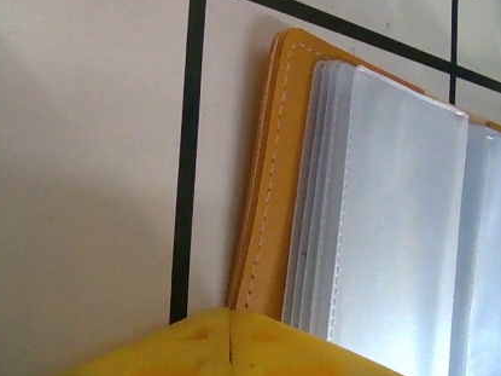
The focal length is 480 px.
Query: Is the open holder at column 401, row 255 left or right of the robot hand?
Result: Right!
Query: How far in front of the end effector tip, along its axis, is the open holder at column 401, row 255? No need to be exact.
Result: That'd be 2 cm.
